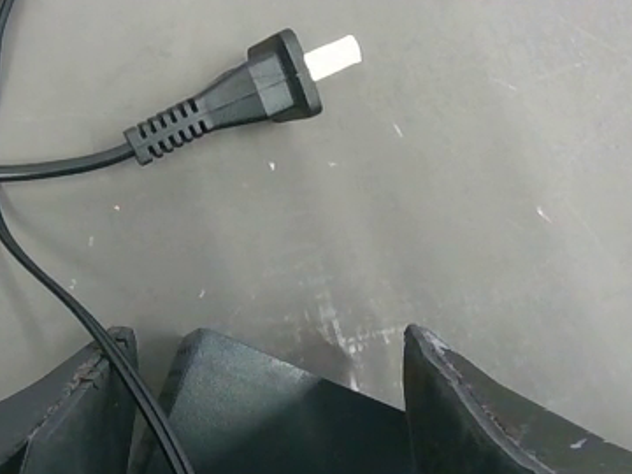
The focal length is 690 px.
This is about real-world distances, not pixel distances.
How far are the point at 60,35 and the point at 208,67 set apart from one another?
0.118ft

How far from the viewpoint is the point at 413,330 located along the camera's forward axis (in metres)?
0.147

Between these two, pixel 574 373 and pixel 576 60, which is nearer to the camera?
pixel 574 373

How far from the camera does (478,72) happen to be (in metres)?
0.197

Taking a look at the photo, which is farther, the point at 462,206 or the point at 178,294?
the point at 462,206

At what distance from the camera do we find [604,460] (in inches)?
3.15

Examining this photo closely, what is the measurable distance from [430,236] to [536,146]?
0.044 metres

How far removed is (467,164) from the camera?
0.623 ft

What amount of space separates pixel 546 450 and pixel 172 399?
0.082 m

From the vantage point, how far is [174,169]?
163 millimetres

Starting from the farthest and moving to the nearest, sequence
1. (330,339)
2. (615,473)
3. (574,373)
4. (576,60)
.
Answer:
(576,60) > (574,373) > (330,339) > (615,473)

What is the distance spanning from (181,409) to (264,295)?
0.120 ft

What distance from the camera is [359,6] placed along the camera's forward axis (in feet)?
0.619

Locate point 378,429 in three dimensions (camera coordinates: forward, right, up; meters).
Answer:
(0.147, 0.013, -0.041)

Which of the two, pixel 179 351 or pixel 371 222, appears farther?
pixel 371 222

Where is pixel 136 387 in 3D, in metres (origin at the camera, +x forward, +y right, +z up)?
(0.125, -0.034, -0.028)

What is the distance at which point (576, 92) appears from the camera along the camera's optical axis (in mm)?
207

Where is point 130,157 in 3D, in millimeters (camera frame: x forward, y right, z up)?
(160, -44, 19)

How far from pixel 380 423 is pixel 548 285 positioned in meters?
0.071

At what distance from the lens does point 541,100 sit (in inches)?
7.96

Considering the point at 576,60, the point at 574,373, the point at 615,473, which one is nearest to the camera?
the point at 615,473

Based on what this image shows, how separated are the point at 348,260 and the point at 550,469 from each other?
10.0 centimetres

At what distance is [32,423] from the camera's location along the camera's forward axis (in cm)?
9.0
